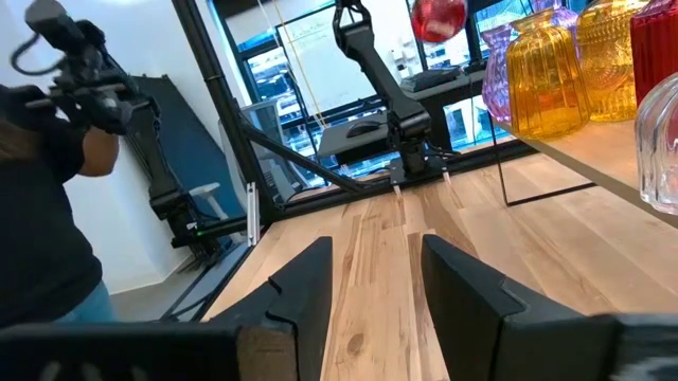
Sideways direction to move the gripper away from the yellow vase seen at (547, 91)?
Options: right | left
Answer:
left
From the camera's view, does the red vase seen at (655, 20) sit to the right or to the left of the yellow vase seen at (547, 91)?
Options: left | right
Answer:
right
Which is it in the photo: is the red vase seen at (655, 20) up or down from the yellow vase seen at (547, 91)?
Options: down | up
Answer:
up
